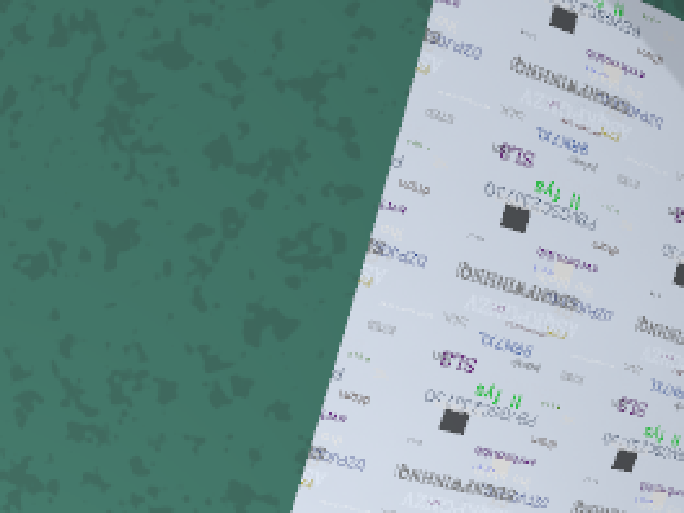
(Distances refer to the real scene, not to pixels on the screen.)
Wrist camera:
measured distance the point at (441, 418) to the point at (278, 143) = 100 mm
measured distance the point at (244, 89) to the point at (180, 304) = 68 mm
measured distance the point at (514, 431) to the point at (369, 426) = 49 mm
lens-to-point at (244, 89) distance = 211 mm
distance camera to the point at (514, 431) = 229 mm
the point at (11, 148) depth estimate = 204 mm
depth at the point at (180, 304) = 214 mm
